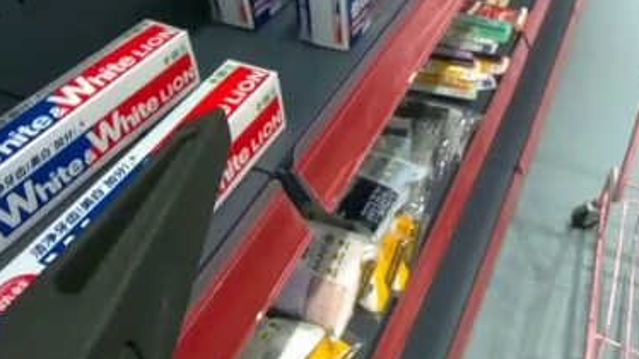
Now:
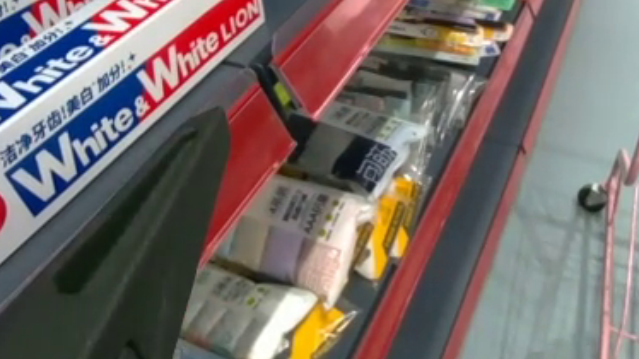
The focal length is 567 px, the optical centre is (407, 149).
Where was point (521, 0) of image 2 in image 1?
[517, 32]
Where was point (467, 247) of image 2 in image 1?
[465, 266]
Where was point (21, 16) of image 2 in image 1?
[86, 135]
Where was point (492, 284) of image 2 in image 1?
[489, 301]
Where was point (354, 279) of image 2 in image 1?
[358, 313]
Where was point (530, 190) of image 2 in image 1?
[526, 208]
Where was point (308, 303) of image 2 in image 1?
[316, 337]
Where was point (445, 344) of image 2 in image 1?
out of view
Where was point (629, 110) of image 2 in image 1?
[623, 127]
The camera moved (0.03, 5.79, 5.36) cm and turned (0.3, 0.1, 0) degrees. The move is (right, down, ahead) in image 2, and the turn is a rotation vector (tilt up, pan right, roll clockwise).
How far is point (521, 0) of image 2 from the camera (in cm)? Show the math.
Match in image 1: (517, 32)
Lens distortion: small
Corrected for the turn = (517, 32) rotated by (-0.3, -0.1, 0) degrees = (516, 35)
Shift in y = 35 - 0 = 35 px
Pixels from centre = 35 - 149 = -114 px
Depth = (focal length * move down - pixels from centre * move ahead) / shift = (567 * 5.79 - (-114) * 5.36) / 35 = (3282.93 - (-611.04)) / 35 = 3893.97 / 35 = 111.3 cm
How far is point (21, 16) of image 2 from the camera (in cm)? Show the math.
Match in image 1: (86, 135)
Lens distortion: small
Corrected for the turn = (86, 135) rotated by (-0.3, -0.1, 0) degrees = (85, 138)
Shift in y = 138 - 16 = 122 px
Pixels from centre = 138 - 149 = -11 px
Depth = (focal length * move down - pixels from centre * move ahead) / shift = (567 * 5.79 - (-11) * 5.36) / 122 = (3282.93 - (-58.96)) / 122 = 3341.89 / 122 = 27.4 cm
